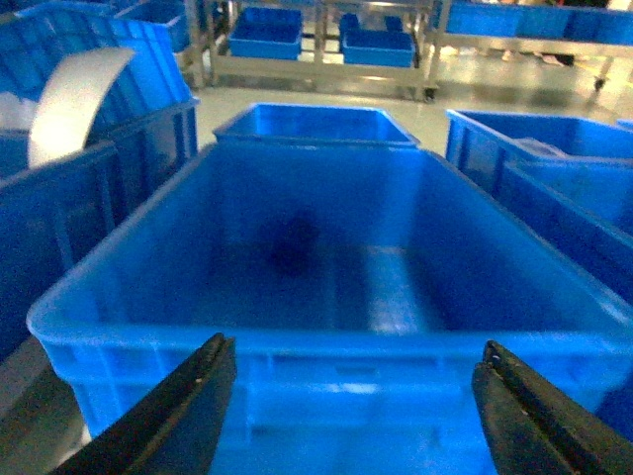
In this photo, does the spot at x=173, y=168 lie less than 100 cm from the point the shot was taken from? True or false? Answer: True.
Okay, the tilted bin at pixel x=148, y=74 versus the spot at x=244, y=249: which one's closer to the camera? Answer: The spot at x=244, y=249.
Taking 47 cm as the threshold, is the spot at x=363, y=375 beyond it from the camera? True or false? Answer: False.
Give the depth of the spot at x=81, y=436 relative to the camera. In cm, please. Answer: About 33.0 cm.
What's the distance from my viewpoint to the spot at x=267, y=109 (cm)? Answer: About 95.1 cm.
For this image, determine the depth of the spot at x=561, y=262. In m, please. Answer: About 0.271 m.
